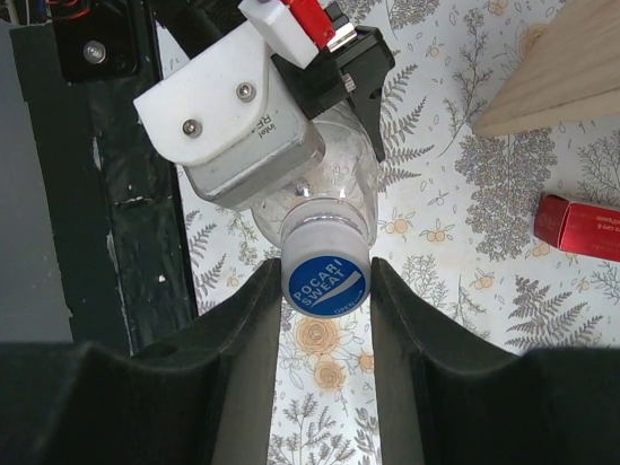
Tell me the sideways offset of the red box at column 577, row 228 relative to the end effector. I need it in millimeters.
right by 198 millimeters
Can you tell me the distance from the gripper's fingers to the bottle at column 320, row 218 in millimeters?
17 millimeters
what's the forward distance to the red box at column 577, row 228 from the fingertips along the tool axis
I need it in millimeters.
136 millimeters
